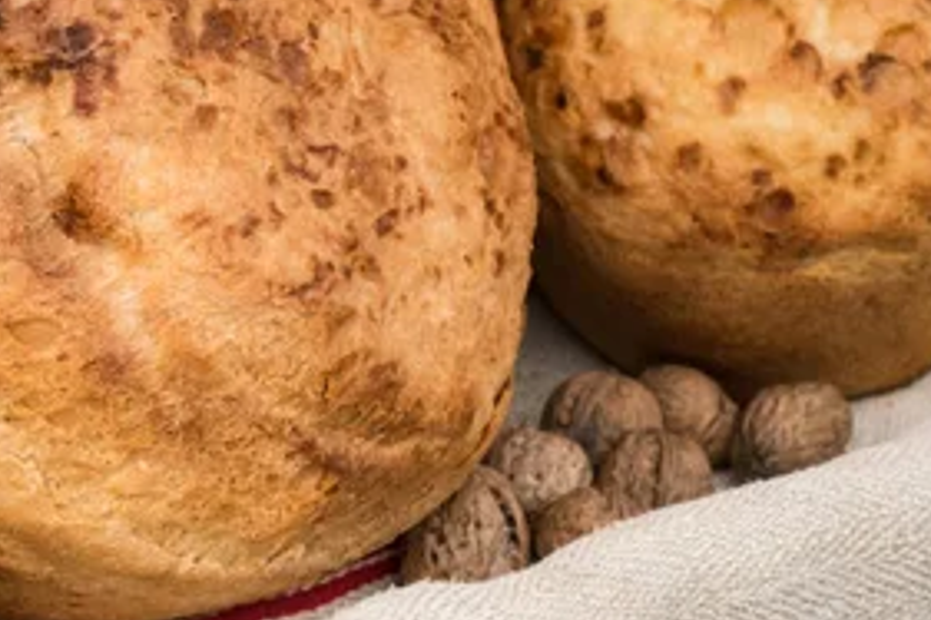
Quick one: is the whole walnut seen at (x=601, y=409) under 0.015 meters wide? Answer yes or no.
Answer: No
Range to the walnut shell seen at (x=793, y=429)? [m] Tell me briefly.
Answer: 1.037 meters, roughly.
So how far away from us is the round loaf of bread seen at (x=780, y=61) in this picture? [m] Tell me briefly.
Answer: 1.024 meters, roughly.
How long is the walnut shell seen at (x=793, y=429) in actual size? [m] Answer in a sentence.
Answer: It comes to about 0.037 meters.
